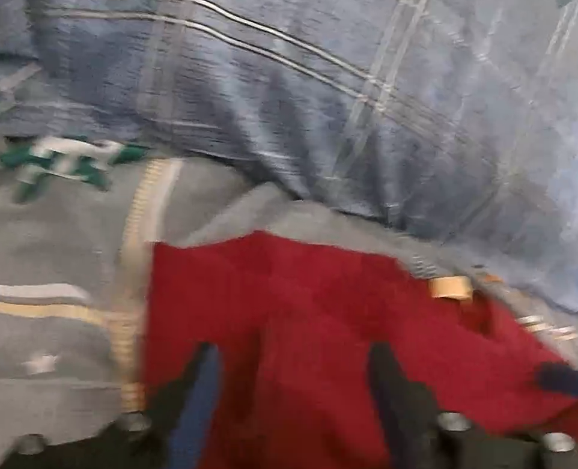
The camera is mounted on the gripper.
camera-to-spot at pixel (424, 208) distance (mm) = 325
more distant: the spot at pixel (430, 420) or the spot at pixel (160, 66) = spot at pixel (160, 66)
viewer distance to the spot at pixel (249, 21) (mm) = 207
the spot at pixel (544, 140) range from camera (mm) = 300
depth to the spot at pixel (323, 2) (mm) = 213
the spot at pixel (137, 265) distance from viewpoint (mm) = 184
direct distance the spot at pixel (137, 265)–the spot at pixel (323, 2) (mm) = 201
